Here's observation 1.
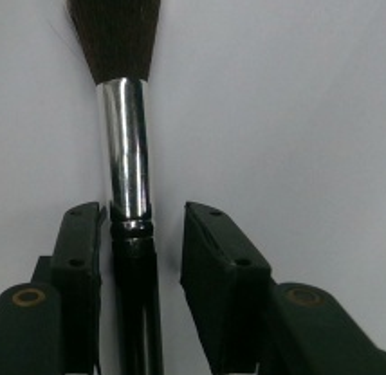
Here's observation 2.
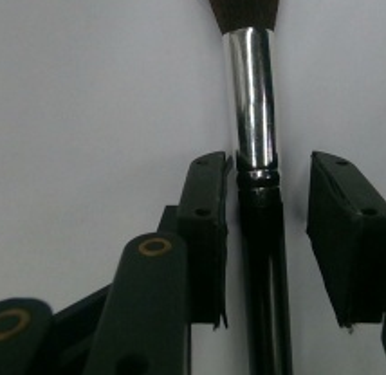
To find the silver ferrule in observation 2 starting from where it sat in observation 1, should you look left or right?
right
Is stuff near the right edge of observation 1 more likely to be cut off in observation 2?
yes
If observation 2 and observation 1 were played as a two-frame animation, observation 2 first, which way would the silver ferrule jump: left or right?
left
